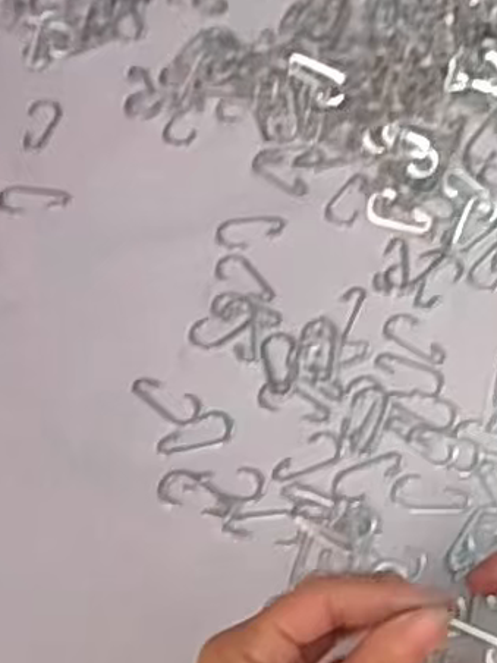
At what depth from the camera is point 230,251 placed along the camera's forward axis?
0.503 metres

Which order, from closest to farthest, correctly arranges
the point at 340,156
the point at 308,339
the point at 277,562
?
the point at 277,562 → the point at 308,339 → the point at 340,156

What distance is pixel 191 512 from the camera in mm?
430

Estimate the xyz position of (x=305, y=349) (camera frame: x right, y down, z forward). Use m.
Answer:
(0.028, 0.009, 0.469)

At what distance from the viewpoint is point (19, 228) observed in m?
0.516

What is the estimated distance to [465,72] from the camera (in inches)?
21.17

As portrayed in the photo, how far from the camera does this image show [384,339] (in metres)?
0.473

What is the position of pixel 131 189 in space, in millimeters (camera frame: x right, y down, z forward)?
(-62, -75, 526)

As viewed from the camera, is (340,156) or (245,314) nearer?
(245,314)

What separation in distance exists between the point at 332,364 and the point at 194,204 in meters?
0.121

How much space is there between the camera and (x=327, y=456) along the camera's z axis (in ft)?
1.448

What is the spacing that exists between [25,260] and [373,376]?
0.189 meters

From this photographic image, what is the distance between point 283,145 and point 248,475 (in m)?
0.194

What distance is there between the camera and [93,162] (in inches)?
21.14

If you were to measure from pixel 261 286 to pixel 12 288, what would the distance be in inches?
4.94

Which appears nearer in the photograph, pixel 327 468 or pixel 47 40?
pixel 327 468

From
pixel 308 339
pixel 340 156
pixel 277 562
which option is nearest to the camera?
pixel 277 562

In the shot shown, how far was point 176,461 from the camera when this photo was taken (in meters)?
0.442

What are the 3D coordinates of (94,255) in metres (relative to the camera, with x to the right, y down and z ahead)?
(-0.079, -0.038, 0.508)

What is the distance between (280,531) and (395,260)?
0.520ft

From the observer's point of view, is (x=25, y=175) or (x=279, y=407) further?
(x=25, y=175)

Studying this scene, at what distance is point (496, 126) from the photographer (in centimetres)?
53.7

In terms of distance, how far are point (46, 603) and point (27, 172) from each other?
0.236 metres
